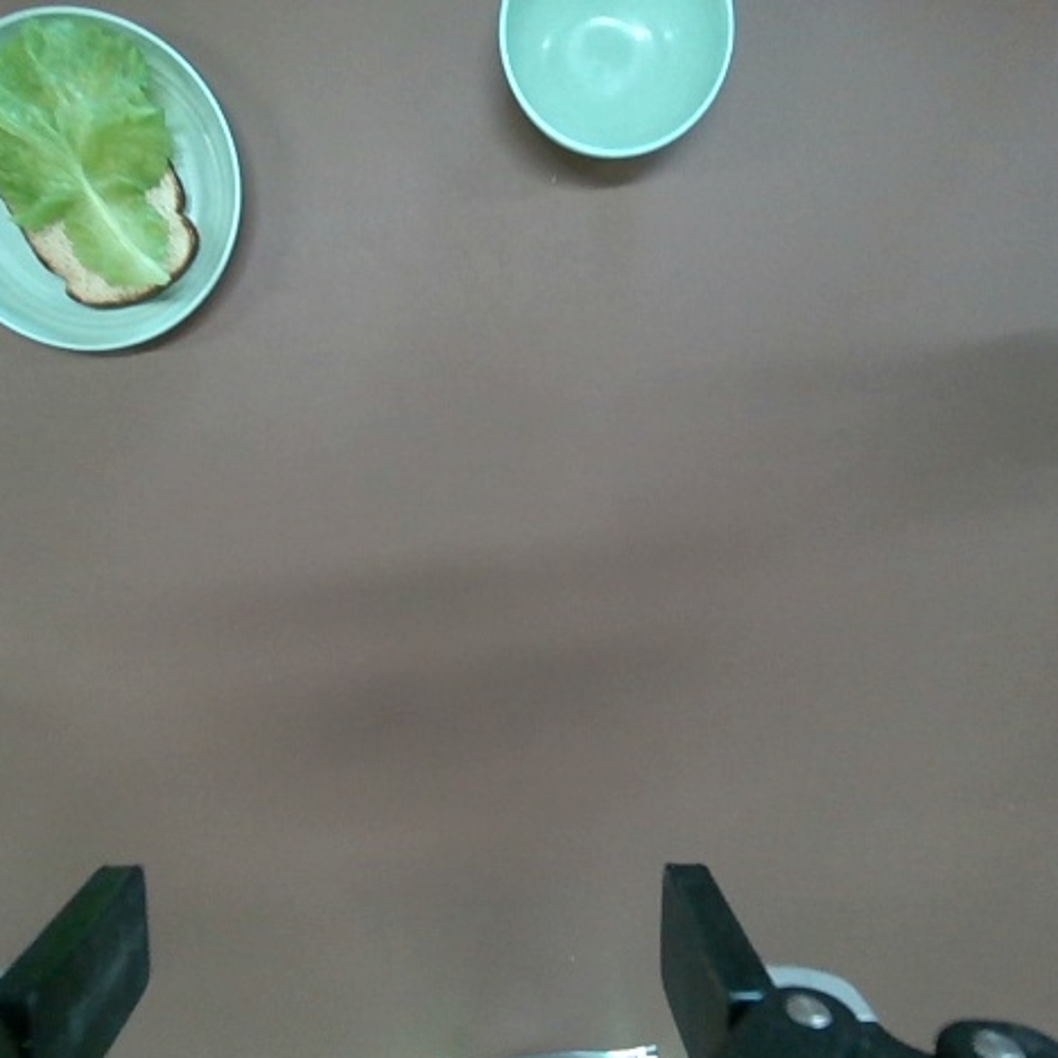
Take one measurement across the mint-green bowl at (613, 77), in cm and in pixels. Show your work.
Actual span ≈ 12.4 cm
Edges: (509, 79), (724, 79)
Span in pixels = 724 - 509 = 215 px
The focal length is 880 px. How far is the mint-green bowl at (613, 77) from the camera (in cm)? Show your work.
Depth = focal length × actual span / span in pixels = 880 × 12.4 / 215 = 50.8 cm
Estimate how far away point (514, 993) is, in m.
0.68
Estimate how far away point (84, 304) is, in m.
0.56
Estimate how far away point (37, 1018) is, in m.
0.11
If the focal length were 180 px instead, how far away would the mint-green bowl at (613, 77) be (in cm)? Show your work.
Depth = focal length × actual span / span in pixels = 180 × 12.4 / 215 = 10.4 cm
